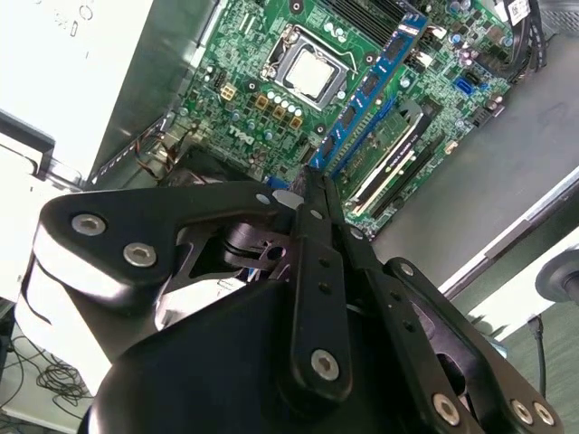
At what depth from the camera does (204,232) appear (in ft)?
0.321

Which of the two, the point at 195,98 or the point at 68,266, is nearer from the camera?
the point at 68,266

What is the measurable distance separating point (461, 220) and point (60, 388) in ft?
7.314

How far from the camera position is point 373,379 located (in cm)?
7.6

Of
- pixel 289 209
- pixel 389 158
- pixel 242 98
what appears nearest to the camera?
pixel 289 209

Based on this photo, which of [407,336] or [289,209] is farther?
[289,209]

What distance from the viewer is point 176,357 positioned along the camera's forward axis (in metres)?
0.060

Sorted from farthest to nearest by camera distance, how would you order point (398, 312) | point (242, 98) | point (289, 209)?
point (242, 98) → point (289, 209) → point (398, 312)

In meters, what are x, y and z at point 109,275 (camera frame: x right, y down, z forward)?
(-0.033, 0.011, 0.066)

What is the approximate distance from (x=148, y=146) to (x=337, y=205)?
8.43 inches

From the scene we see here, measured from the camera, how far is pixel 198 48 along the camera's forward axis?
1.015 feet

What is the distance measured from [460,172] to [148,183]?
0.271 m

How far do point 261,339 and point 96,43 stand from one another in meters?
0.181

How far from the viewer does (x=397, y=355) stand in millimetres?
75

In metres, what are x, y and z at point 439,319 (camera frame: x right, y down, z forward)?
(0.044, 0.031, 0.104)

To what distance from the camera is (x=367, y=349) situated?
0.272 feet

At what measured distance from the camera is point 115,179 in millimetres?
267

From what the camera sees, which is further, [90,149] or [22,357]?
[22,357]

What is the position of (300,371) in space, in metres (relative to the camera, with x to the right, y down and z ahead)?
(0.002, 0.027, 0.061)

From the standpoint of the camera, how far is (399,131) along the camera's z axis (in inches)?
10.74

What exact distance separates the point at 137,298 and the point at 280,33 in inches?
11.34

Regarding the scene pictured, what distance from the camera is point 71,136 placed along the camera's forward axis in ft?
0.679

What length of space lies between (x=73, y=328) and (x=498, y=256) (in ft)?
0.753
